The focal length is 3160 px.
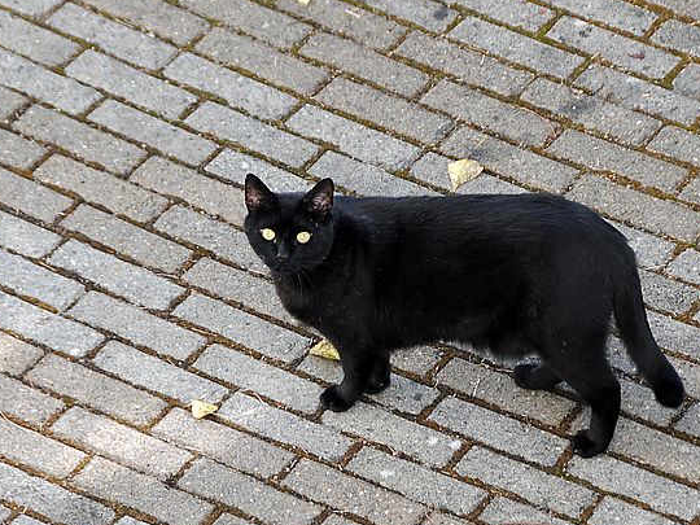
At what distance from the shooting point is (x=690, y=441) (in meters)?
10.6

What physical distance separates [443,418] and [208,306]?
1079 millimetres

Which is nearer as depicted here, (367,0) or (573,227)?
(573,227)

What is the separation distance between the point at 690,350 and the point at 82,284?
2.20 metres

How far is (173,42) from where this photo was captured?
42.9 feet

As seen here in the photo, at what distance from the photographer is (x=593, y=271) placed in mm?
9900

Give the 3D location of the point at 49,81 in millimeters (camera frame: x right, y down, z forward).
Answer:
(-1212, -733, 12771)

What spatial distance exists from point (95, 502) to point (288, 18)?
359 centimetres

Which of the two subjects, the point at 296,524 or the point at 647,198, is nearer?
the point at 296,524

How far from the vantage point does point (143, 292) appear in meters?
11.4

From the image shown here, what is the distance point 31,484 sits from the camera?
10.3 meters

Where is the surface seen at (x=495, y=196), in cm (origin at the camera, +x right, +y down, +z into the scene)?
(47, -21, 1025)

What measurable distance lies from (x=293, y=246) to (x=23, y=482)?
1.20 metres

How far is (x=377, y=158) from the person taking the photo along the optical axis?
12.3 m

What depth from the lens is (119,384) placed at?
10.9m

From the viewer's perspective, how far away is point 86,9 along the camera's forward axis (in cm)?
1328

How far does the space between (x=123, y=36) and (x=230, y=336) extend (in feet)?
7.46

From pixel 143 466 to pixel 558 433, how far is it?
142cm

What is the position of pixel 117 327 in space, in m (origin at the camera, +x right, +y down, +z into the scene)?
(-0.83, 0.23, 11.22)

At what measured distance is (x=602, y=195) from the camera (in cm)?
1201
